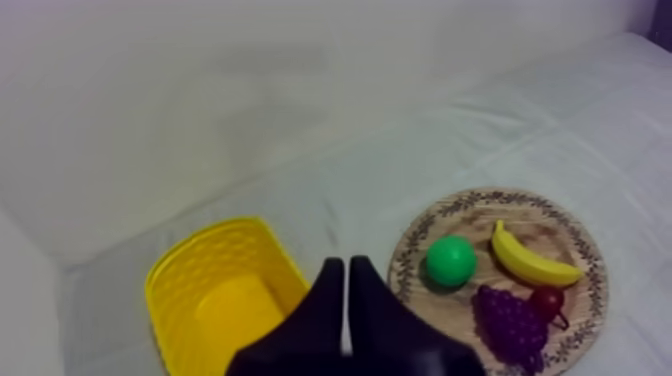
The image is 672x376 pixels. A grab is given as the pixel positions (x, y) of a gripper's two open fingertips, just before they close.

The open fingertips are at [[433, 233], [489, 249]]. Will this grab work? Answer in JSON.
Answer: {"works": false, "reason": "slips"}

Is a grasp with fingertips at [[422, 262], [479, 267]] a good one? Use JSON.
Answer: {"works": true}

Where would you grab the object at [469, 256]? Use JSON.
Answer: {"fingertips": [[419, 261], [481, 269]]}

